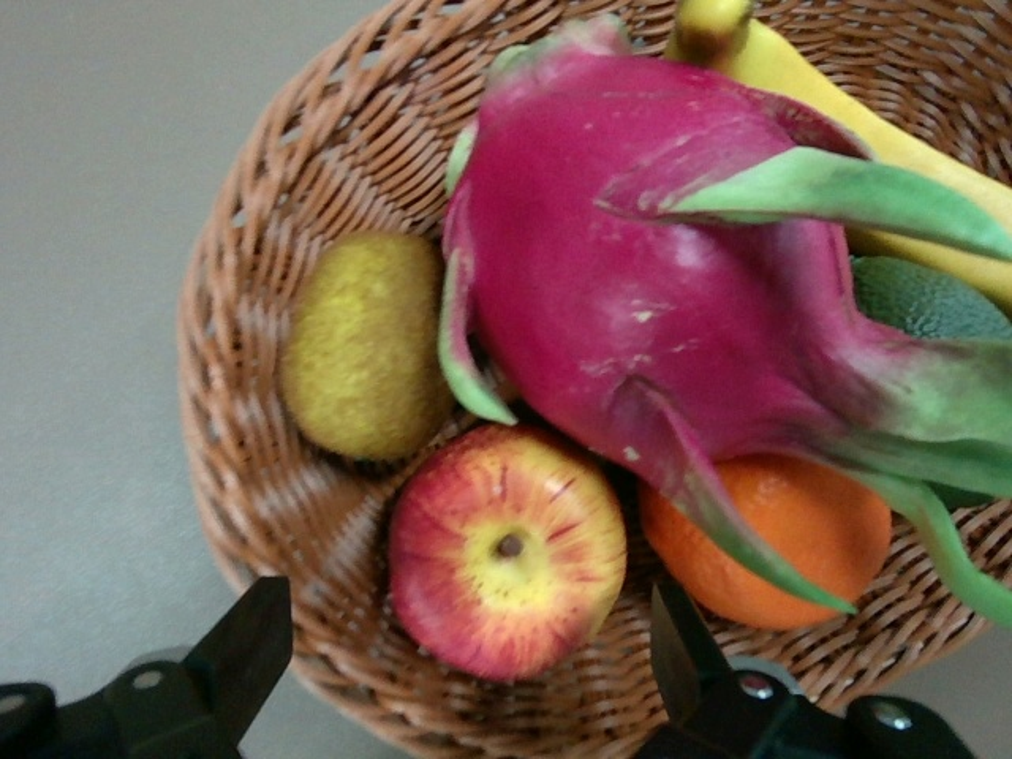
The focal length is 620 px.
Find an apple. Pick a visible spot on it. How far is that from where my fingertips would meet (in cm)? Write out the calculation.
Where the fingertips would meet: at (472, 618), depth ≈ 16.4 cm
Apple: at (508, 528), depth ≈ 16.4 cm
Ahead = object depth − fingertip depth = 16.4 − 16.4 = 0.0 cm
Right of the fingertips ≈ 1.0 cm
Down from the fingertips ≈ -2.4 cm
Distance = √(ahead² + right² + down²) = √(0.0² + 1.0² + (-2.4)²) = 2.6 cm
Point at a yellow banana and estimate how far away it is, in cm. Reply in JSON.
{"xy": [718, 35], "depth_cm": 15.0}
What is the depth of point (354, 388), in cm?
16.3
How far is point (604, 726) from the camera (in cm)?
18.7
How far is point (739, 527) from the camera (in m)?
0.132
